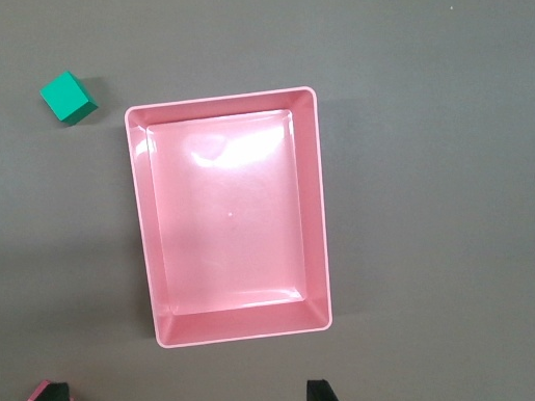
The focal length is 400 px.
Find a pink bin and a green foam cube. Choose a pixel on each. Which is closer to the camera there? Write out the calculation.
Pink bin: pixel (228, 166), depth ≈ 60.6 cm
Green foam cube: pixel (65, 94), depth ≈ 54.0 cm
Compare the depths: 54.0 < 60.6
Closer to the camera: green foam cube
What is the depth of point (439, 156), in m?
0.61
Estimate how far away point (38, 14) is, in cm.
56.9
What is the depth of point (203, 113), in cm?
56.6
